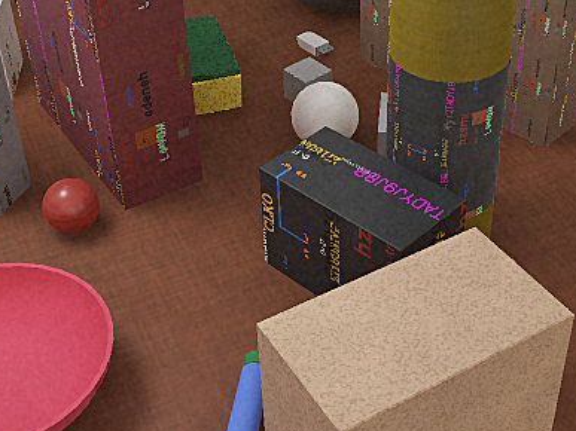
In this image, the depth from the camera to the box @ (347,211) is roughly 61 cm.
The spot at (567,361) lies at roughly 62 cm from the camera.
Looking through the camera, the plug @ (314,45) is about 90 cm away.
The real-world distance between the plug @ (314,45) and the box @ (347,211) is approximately 33 cm.
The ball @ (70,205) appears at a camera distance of 70 cm.
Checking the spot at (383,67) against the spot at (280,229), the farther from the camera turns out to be the spot at (383,67).
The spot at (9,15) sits 87 cm from the camera.
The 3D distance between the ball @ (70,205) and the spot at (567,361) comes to 35 cm.
